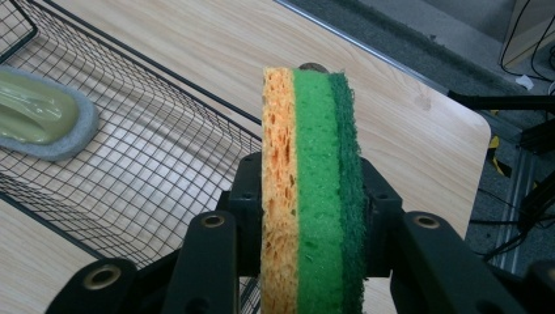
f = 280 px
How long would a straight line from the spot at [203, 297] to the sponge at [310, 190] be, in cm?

That's roughly 3.6cm.

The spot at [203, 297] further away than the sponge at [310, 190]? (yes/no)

no

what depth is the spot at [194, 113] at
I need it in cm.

33.0cm from the camera.

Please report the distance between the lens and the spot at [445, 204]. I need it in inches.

Around 13.3in.

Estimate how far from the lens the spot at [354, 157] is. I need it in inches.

I'd say 3.0in.

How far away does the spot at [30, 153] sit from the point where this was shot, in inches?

Roughly 10.8in from the viewpoint.

